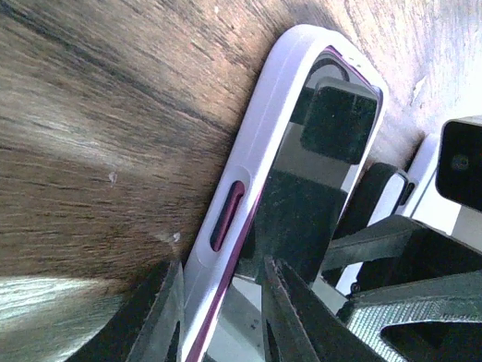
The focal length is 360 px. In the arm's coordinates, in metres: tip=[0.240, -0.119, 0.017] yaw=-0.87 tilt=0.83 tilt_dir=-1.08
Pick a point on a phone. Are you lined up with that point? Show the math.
Phone: at (314, 114)
Going straight down, the gripper lands at: (223, 280)
Error right in the image ≈ 0.037 m
Error up in the image ≈ 0.035 m
Image right, in the arm's axes = (cos(yaw), sin(yaw)) = (cos(-0.87), sin(-0.87)) = (0.645, -0.764)
Image up, in the arm's axes = (-sin(yaw), cos(yaw)) = (0.764, 0.645)
Move = error right × image right + error up × image up = 0.037 × (0.645, -0.764) + 0.035 × (0.764, 0.645) = (0.051, -0.006) m
Goal = tip + move = (0.240, -0.119) + (0.051, -0.006) = (0.291, -0.125) m
Distance to move = √(0.051² + (-0.006)²) = 0.051 m
Lined up (within 0.02 m)? 0.051 ≥ 0.02, so no
